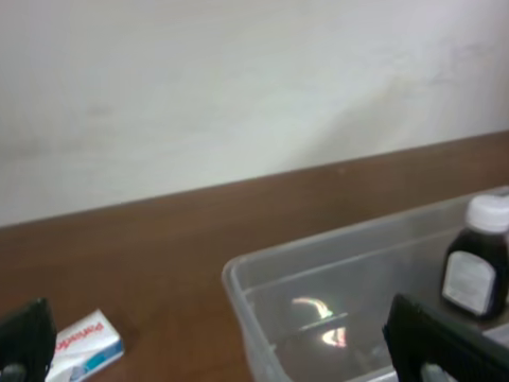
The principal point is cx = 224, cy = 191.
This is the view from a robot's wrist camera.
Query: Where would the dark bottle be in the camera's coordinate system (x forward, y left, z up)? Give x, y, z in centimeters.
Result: (29.6, -22.2, -6.3)
